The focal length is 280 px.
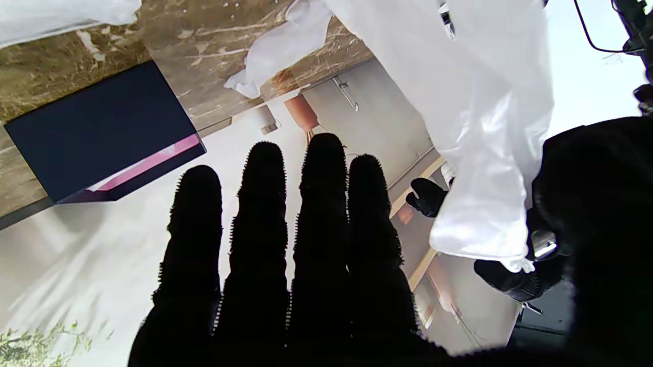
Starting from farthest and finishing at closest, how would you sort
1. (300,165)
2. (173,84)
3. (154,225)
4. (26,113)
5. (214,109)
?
(300,165) → (154,225) → (214,109) → (173,84) → (26,113)

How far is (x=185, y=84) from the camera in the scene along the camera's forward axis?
12.98 inches

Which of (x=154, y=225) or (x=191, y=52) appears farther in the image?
(x=154, y=225)

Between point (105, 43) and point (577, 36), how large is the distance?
47.02 inches

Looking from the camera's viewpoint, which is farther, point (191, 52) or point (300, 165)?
point (300, 165)

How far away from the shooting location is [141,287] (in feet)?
1.730

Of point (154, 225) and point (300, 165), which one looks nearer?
point (154, 225)

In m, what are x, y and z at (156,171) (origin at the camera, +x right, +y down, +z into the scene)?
(-0.204, -0.014, 0.353)

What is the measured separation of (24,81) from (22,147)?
5.7 cm

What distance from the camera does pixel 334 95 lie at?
2.684 ft

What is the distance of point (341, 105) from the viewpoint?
32.42 inches

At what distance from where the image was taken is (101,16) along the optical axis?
6.75 inches

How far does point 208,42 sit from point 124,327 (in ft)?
1.724

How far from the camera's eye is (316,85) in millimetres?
792

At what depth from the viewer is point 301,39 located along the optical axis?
359mm

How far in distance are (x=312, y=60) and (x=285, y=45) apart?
0.183 meters

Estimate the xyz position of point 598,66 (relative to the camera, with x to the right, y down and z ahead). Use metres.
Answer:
(0.866, -0.356, 0.839)

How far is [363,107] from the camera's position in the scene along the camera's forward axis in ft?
2.822

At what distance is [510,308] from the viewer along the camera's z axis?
105.5cm

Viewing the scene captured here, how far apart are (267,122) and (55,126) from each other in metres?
0.512

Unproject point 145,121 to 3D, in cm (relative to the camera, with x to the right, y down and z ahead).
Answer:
(-15.0, -5.3, 24.2)

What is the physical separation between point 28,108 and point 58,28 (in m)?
0.099

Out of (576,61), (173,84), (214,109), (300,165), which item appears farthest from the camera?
(576,61)
